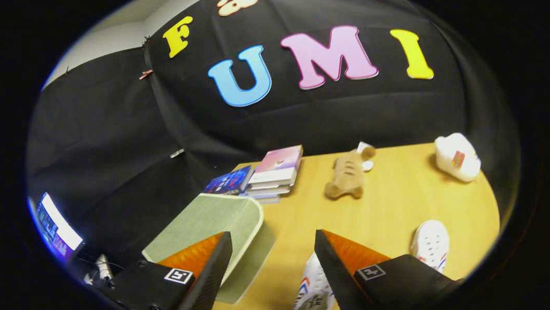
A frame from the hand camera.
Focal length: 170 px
Question: Which has more distance from the camera: the storage box @ <205, 216> or the spot at <413, 121>?
1: the spot at <413, 121>
2: the storage box @ <205, 216>
Answer: 1: the spot at <413, 121>

Question: How distant is the storage box @ <205, 216> from the spot at <213, 103>?
1: 73.3 cm
2: 146.1 cm
Answer: 1: 73.3 cm

Question: For this image, determine the depth of the spot at <168, 79>.
1: 90.2 cm
2: 180.5 cm
Answer: 1: 90.2 cm

Question: Which is more close to camera, the spot at <213, 103> or the spot at <280, 172>?
1: the spot at <280, 172>
2: the spot at <213, 103>
Answer: 1: the spot at <280, 172>

Question: the depth at the spot at <172, 139>?
1: 54.4 cm
2: 107.7 cm
Answer: 2: 107.7 cm

Question: whats closer to the camera the spot at <246, 118> or the spot at <325, 97>
1: the spot at <246, 118>
2: the spot at <325, 97>
Answer: 2: the spot at <325, 97>

